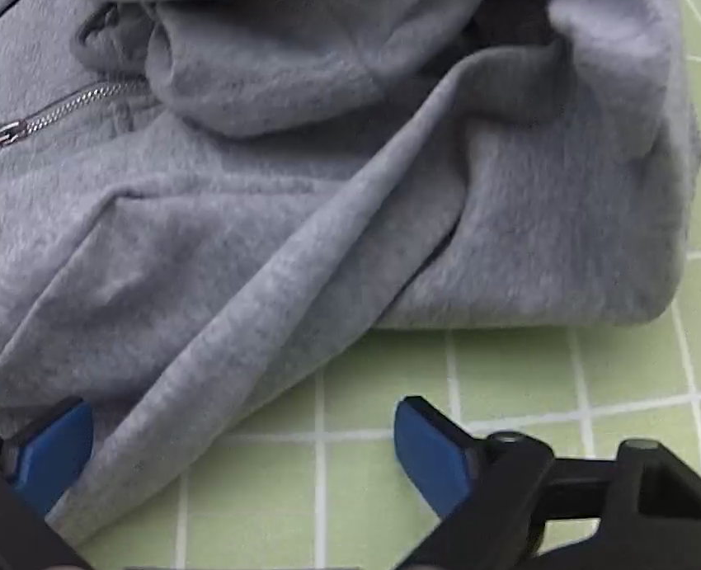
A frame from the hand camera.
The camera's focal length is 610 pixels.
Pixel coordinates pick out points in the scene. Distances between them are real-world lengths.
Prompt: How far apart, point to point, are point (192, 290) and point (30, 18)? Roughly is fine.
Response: 0.20 m.

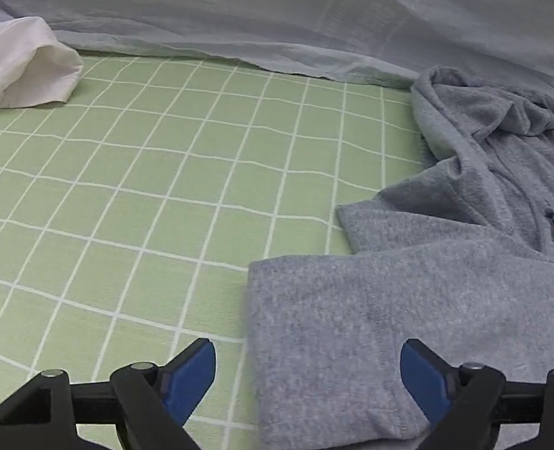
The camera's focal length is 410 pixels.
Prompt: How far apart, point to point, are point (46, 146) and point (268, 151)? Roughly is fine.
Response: 0.19 m.

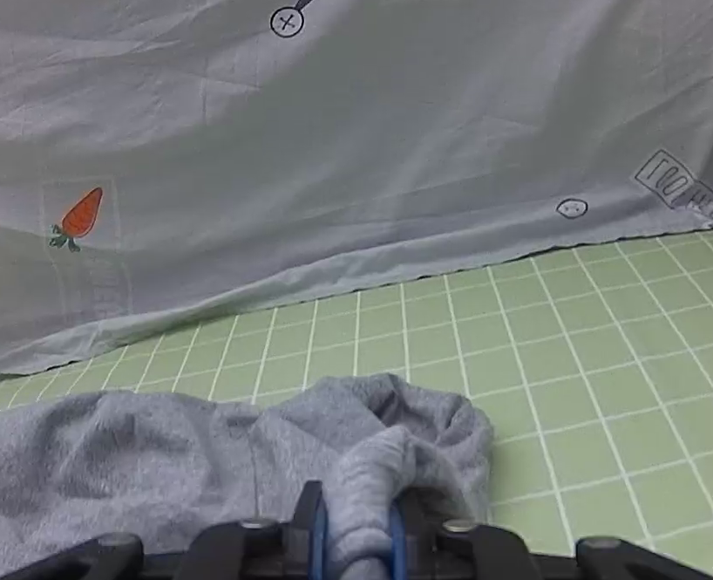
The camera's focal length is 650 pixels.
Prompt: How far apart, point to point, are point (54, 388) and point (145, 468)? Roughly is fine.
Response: 0.28 m.

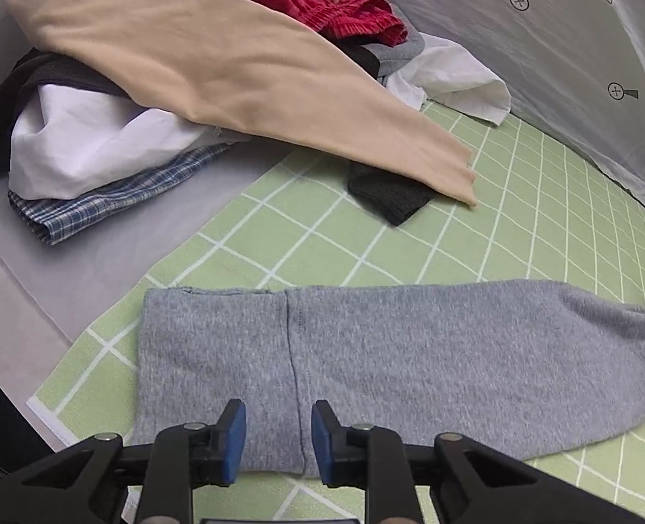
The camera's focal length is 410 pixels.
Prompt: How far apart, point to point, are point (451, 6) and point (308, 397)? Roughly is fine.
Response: 0.58 m.

